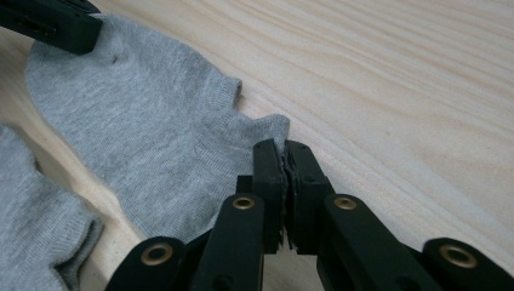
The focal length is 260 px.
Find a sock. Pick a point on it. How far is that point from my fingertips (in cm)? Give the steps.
Where the fingertips would meet: pixel (277, 165), depth ≈ 11.2 cm
Sock: pixel (136, 100), depth ≈ 13.1 cm
Ahead = object depth − fingertip depth = 13.1 − 11.2 = 1.9 cm
Right of the fingertips ≈ -6.9 cm
Down from the fingertips ≈ -3.1 cm
Straight-line distance = √(ahead² + right² + down²) = √(1.9² + (-6.9)² + (-3.1)²) = 7.8 cm
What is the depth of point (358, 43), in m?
0.145
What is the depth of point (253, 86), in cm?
13.9
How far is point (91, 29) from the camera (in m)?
0.136
